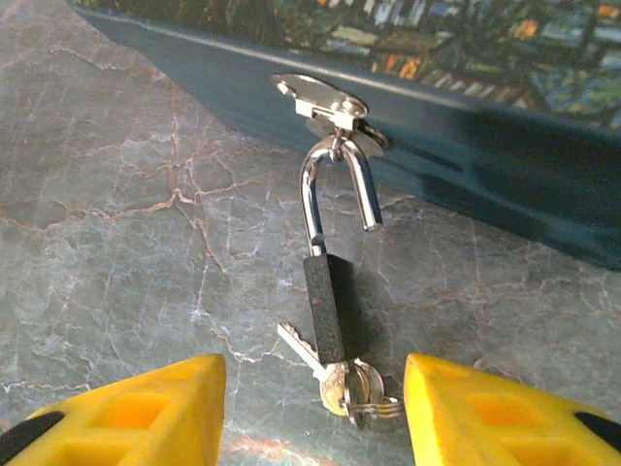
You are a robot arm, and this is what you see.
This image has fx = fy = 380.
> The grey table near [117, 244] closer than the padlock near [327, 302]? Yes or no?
No.
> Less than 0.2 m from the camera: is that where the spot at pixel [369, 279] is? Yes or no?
Yes.
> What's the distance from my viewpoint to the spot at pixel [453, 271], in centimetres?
12.2 cm.
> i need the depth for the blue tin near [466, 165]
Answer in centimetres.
8.3 cm.
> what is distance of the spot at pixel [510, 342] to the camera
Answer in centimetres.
11.2 cm.
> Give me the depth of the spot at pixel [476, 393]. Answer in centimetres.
7.1 cm.
